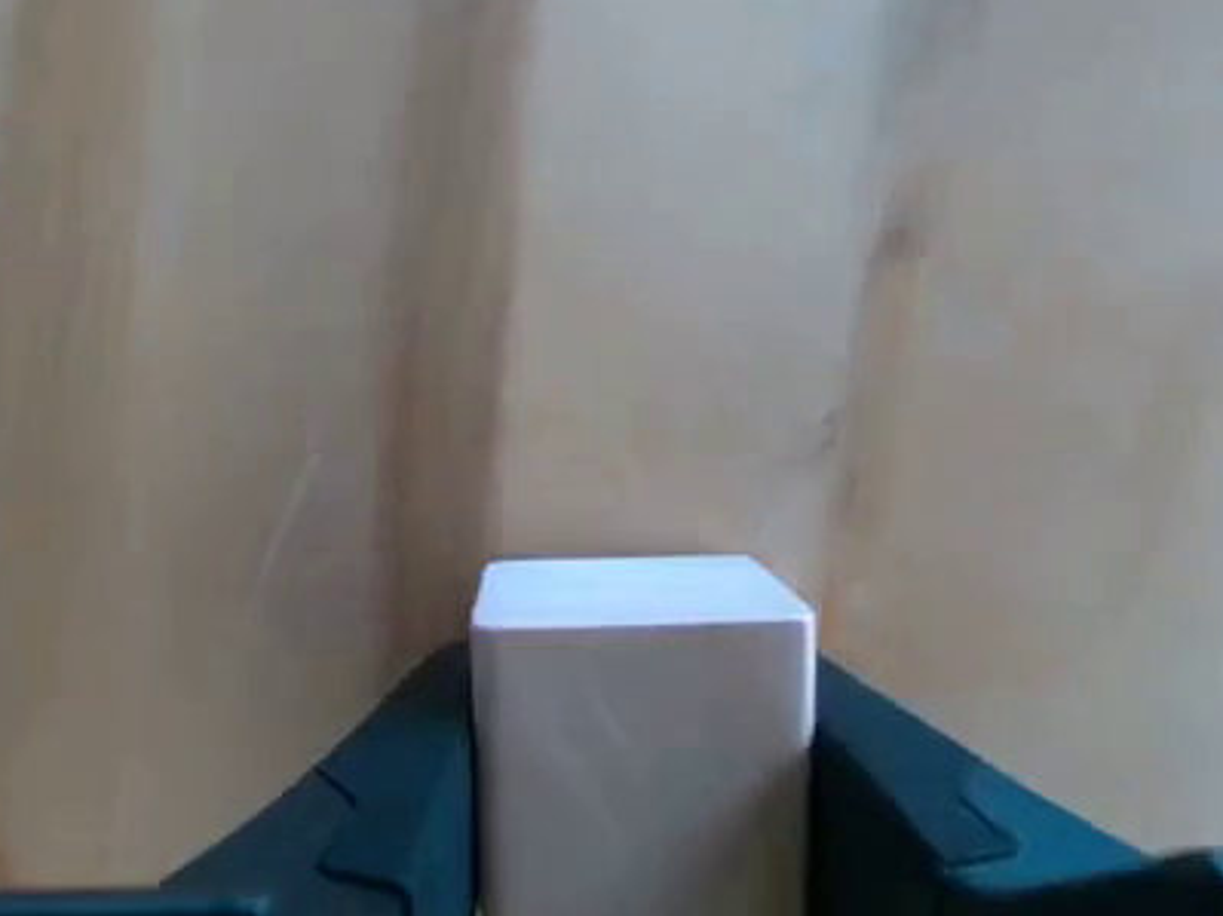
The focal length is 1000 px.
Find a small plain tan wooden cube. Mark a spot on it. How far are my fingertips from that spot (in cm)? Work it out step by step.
Where the fingertips would meet: at (618, 685), depth ≈ 10.9 cm
Small plain tan wooden cube: at (642, 651), depth ≈ 8.2 cm
Ahead = object depth - fingertip depth = 8.2 - 10.9 = -2.7 cm
Right of the fingertips ≈ -0.1 cm
Down from the fingertips ≈ -0.7 cm
Straight-line distance = √(ahead² + right² + down²) = √((-2.7)² + (-0.1)² + (-0.7)²) = 2.8 cm
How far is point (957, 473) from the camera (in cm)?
10.6
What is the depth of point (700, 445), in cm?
10.9
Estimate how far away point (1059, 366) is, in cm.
10.4
